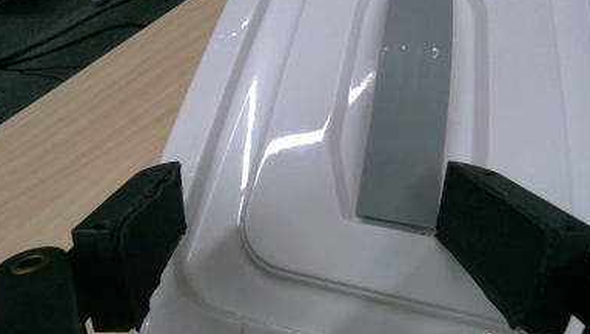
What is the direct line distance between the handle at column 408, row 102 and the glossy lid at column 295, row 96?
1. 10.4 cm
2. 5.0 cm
2
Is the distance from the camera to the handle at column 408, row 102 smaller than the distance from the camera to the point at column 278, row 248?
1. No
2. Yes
1
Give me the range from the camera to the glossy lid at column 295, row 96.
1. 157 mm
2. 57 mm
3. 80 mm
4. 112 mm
1
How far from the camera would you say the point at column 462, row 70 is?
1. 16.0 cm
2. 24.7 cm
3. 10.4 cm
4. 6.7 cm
1
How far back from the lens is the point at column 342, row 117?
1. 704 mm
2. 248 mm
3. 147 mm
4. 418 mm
3
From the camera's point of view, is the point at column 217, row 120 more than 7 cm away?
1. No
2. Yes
2
